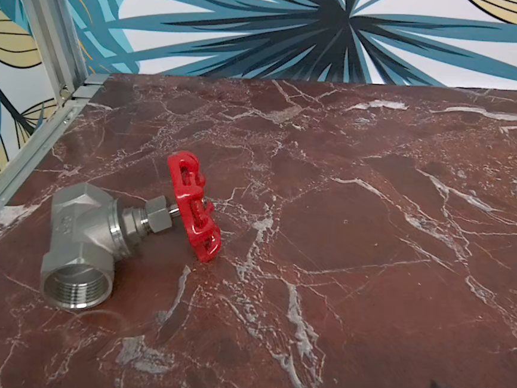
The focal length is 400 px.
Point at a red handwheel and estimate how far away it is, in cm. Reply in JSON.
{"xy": [189, 179], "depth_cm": 22.3}
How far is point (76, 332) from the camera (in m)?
0.223
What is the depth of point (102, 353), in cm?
21.3
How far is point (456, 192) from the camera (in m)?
0.286
